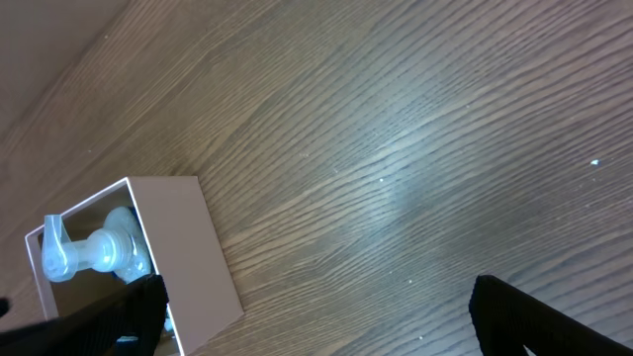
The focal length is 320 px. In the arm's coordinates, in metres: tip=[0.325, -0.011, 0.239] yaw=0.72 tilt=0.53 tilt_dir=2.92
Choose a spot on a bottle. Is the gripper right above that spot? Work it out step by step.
Bottle: pixel (113, 250)
Spot straight below the gripper: (395, 209)
Error right in the image ≈ -0.249 m
Error up in the image ≈ -0.037 m
Image right, in the arm's axes = (cos(yaw), sin(yaw)) = (cos(0.72), sin(0.72)) = (0.752, 0.659)
Image up, in the arm's axes = (-sin(yaw), cos(yaw)) = (-0.659, 0.752)
Move = error right × image right + error up × image up = -0.249 × (0.752, 0.659) + (-0.037) × (-0.659, 0.752) = (-0.163, -0.192) m
Target = tip + move = (0.325, -0.011) + (-0.163, -0.192) = (0.162, -0.203) m
Distance to move = √((-0.163)² + (-0.192)²) = 0.252 m
Lined up (within 0.02 m)? 0.252 ≥ 0.02, so no
